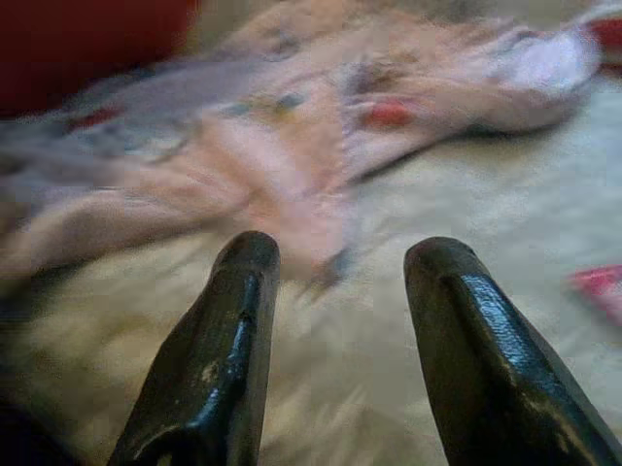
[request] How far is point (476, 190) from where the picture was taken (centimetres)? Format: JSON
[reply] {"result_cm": 47.9}
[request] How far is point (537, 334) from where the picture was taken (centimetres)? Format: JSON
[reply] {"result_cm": 6.4}
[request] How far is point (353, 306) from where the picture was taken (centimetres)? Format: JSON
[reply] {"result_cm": 34.6}
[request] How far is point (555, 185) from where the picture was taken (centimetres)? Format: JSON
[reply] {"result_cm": 49.3}
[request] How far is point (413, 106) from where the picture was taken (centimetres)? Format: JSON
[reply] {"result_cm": 58.8}
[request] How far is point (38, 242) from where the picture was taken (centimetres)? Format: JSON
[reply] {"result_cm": 37.2}
